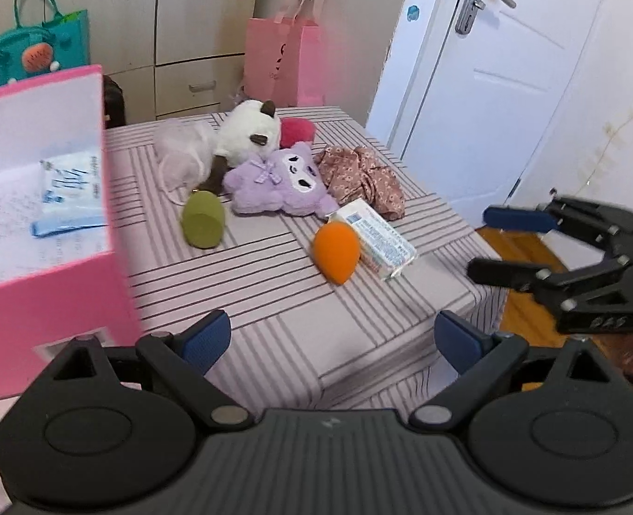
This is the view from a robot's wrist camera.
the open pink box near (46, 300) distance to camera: 129 mm
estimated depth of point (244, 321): 257 mm
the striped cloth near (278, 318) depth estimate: 266 mm
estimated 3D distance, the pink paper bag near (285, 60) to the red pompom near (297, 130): 510 mm
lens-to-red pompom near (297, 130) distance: 402 mm
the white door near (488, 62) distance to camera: 736 mm
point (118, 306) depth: 162 mm
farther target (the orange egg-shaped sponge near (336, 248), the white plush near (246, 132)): the white plush
